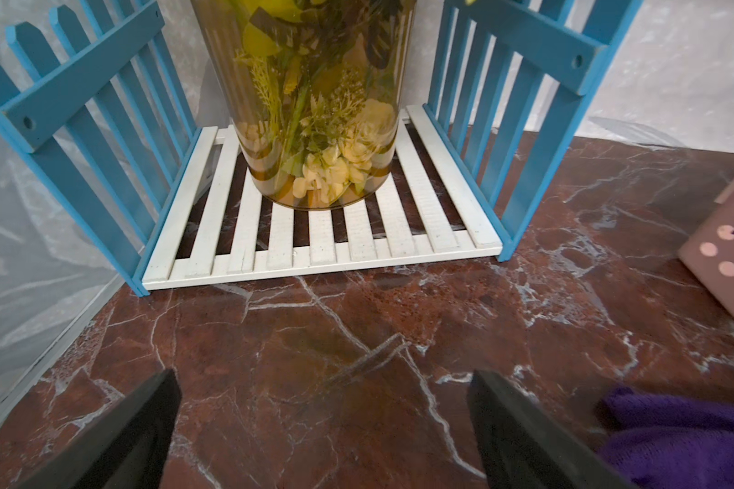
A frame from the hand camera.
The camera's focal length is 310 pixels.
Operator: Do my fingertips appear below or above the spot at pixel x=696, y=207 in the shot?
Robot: Below
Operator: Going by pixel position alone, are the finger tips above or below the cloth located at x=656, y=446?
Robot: Above
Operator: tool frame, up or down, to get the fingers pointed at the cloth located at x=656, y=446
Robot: Down
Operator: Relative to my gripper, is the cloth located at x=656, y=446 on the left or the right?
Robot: Right
